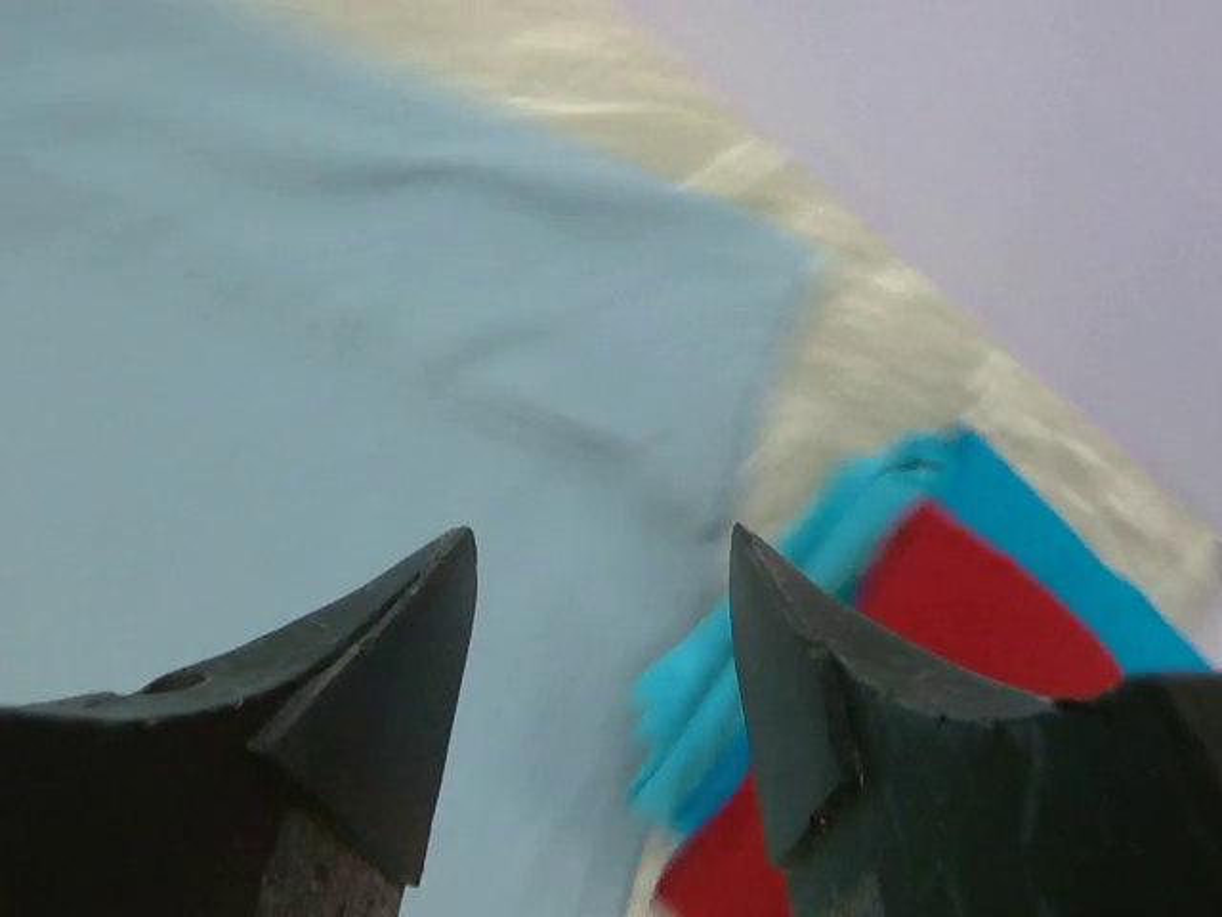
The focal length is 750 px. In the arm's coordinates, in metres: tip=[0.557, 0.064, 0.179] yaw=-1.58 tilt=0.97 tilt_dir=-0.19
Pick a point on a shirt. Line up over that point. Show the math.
Shirt: pixel (287, 325)
Spot straight below the gripper: (519, 526)
Error right in the image: about -0.092 m
Error up in the image: about 0.078 m
Image right, in the arm's axes = (cos(yaw), sin(yaw)) = (cos(-1.58), sin(-1.58)) = (-0.009, -1.000)
Image up, in the arm's axes = (-sin(yaw), cos(yaw)) = (1.000, -0.009)
Move = error right * image right + error up * image up = -0.092 * (-0.009, -1.000) + 0.078 * (1.000, -0.009) = (0.079, 0.091) m
New position = tip + move = (0.557, 0.064) + (0.079, 0.091) = (0.636, 0.155) m
Distance to move = sqrt(0.079^2 + 0.091^2) = 0.121 m
Lined up before moving (within 0.02 m)? 0.121 >= 0.02, so no
